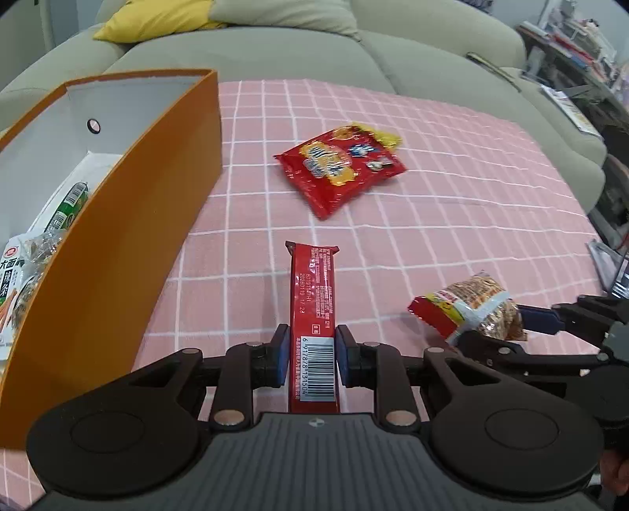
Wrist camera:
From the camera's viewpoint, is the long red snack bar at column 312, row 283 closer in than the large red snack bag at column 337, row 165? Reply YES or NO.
YES

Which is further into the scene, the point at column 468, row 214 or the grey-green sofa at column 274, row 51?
I'd go with the grey-green sofa at column 274, row 51.

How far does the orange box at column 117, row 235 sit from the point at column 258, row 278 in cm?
Roughly 11.9cm in a straight line.

